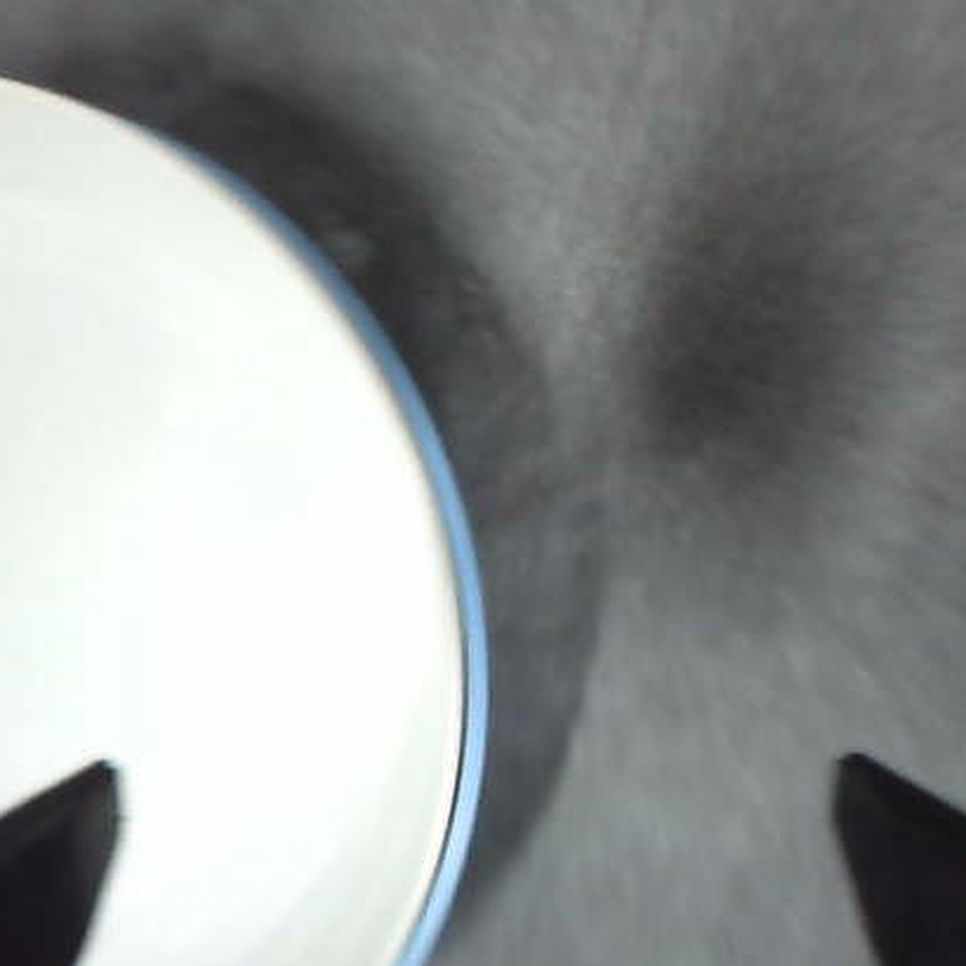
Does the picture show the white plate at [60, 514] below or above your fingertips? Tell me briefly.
The white plate at [60, 514] appears above the fingertips in the picture.
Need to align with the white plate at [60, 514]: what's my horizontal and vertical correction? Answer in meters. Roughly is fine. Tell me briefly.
0.08 meters left and 0.00 meters up to line up with the white plate at [60, 514].
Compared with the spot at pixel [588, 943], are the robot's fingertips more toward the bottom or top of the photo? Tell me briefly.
The robot's fingertips are closer to the top edge than the spot at pixel [588, 943].
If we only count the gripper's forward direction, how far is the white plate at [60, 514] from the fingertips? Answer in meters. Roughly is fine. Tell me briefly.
0.08 meters ahead.
